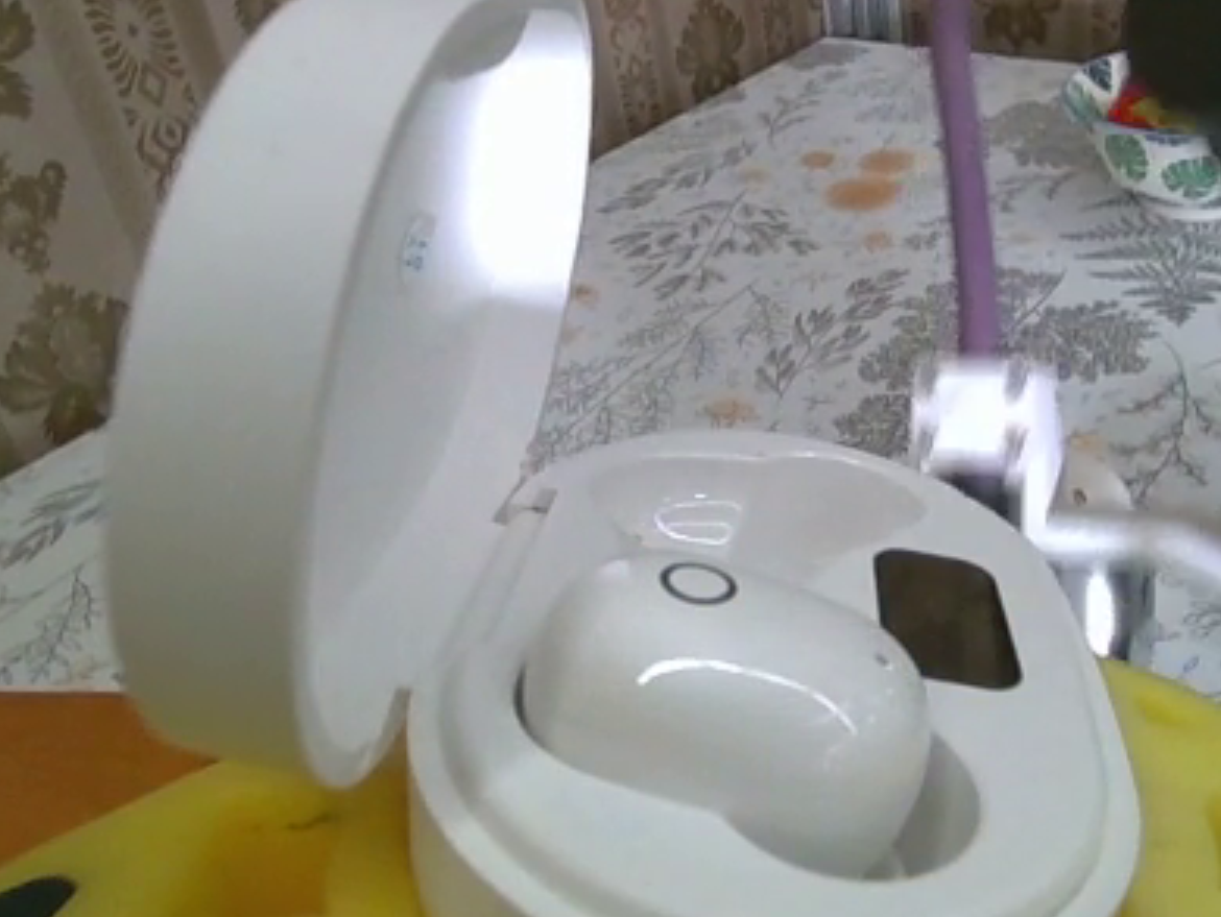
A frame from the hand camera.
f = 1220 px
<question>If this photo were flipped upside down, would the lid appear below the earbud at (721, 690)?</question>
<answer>yes</answer>
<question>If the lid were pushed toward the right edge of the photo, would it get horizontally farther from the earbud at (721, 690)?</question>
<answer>no</answer>
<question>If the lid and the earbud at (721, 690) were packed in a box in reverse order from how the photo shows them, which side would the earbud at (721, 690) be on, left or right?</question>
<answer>left</answer>
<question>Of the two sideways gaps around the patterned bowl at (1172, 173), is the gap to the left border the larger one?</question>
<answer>yes</answer>
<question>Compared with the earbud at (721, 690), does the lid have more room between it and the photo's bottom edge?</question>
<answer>yes</answer>
